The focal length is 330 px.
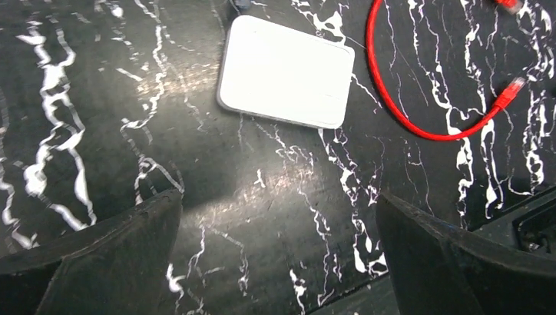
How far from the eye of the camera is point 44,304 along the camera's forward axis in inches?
2.56

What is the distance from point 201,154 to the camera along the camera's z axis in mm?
262

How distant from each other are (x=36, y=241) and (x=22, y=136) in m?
0.073

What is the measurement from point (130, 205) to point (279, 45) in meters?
0.164

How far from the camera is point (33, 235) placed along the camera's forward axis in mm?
229

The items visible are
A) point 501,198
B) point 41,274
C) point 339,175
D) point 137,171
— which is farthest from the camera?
point 501,198

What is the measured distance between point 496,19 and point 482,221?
0.725 ft

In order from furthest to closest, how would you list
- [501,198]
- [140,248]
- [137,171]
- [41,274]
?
[501,198] > [137,171] > [140,248] > [41,274]

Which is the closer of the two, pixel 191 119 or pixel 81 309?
pixel 81 309

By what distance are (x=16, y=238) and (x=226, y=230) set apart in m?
0.144

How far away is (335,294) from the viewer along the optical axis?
309 millimetres

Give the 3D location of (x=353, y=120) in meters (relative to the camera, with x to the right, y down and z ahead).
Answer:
(0.069, -0.034, 0.304)

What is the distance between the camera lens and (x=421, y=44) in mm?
323

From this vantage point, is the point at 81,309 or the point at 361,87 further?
the point at 361,87

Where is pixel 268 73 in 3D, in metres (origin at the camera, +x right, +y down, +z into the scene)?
(-0.007, -0.063, 0.251)

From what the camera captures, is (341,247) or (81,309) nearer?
(81,309)

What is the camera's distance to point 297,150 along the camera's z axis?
0.944 ft

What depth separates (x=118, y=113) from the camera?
0.242m

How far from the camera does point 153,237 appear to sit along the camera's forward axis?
0.120 m

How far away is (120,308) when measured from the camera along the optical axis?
96 millimetres

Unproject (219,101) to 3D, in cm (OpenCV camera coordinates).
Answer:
(-4.4, -4.3, 25.3)

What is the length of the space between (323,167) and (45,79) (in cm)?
22.0

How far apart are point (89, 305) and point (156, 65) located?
20.3 centimetres
